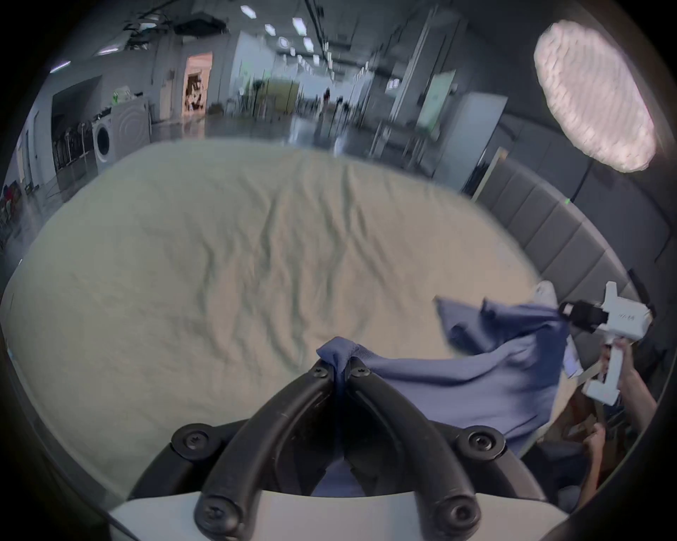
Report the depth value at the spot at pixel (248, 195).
~39.9 centimeters
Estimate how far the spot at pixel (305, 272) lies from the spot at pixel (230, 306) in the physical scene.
~11.9 centimeters
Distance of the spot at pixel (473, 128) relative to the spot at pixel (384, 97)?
~415.7 centimeters
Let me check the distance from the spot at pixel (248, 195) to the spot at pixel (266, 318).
~30.5 centimeters
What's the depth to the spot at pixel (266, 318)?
~23.0 centimeters
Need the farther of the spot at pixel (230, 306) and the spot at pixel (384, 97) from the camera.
the spot at pixel (384, 97)
